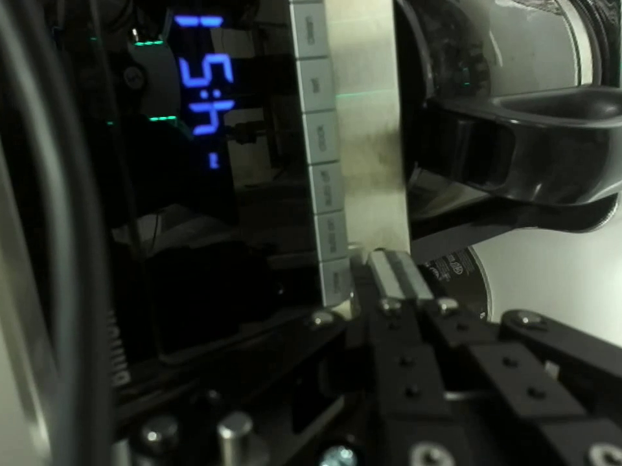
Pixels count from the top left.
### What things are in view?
Gripper, appliance, buttons, digital display, pot handle, cable

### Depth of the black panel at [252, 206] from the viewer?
Roughly 15.1 centimeters

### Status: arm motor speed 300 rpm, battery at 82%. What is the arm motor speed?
The arm motor speed is 300 rpm.

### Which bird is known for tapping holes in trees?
The woodpecker

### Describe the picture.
A robot gripper is near a row of buttons on a shiny black appliance with a blue digital display, next to a pot with a black handle.

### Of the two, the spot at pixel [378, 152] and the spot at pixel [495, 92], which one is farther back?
The spot at pixel [495, 92]

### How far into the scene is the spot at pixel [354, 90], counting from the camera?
Roughly 16.9 centimeters

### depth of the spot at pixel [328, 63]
Roughly 15.9 centimeters

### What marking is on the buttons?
The buttons have small printed lettering on them.

